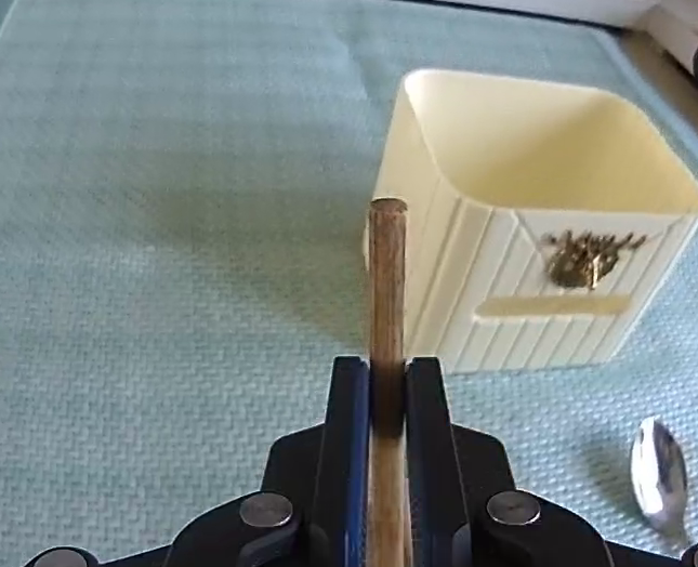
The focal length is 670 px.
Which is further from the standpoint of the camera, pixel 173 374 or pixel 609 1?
pixel 609 1

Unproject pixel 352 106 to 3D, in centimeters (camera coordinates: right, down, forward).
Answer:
(0.2, -15.4, 57.1)

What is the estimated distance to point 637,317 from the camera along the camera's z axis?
1.221 feet

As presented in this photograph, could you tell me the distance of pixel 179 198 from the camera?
1.472 feet

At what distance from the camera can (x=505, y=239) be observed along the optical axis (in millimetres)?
305

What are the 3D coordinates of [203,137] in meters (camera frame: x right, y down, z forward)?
(-0.113, -0.111, 0.503)

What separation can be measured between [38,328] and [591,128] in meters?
0.360

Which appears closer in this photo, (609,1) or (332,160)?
(332,160)

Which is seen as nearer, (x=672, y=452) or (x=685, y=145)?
(x=672, y=452)

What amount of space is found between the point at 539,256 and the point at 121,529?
238mm

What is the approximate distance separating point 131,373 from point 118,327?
3.4 centimetres

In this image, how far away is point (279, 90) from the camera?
22.36 inches

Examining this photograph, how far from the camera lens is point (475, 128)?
0.400 metres

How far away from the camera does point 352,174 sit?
501mm

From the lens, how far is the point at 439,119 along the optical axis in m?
0.393

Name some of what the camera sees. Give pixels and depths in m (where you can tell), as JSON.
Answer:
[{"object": "steel spoon", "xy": [662, 477], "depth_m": 0.329}, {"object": "pale green woven mat", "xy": [62, 358], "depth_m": 0.343}, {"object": "single brown wooden chopstick", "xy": [389, 293]}, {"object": "cream ribbed plastic utensil holder", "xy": [532, 218], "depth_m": 0.297}]

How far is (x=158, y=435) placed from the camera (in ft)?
1.063

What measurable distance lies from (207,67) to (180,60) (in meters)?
0.028
